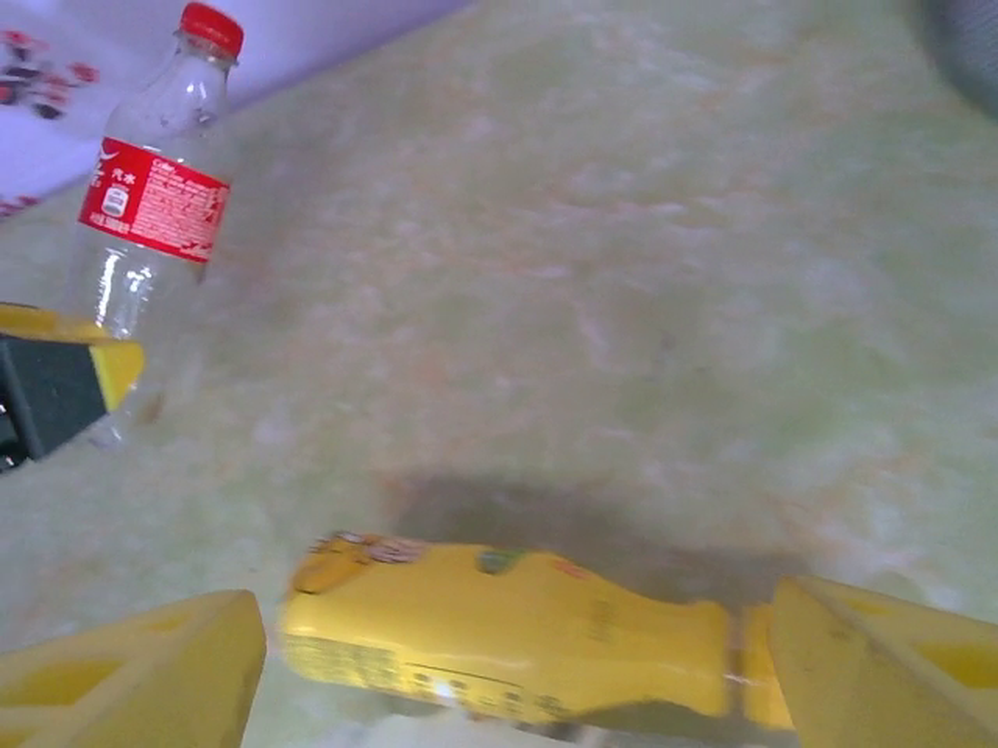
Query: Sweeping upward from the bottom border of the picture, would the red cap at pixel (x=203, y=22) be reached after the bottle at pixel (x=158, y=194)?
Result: Yes
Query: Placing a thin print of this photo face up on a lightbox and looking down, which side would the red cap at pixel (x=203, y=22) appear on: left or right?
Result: Left
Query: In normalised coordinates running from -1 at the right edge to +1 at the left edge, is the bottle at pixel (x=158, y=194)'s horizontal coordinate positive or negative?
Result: Positive
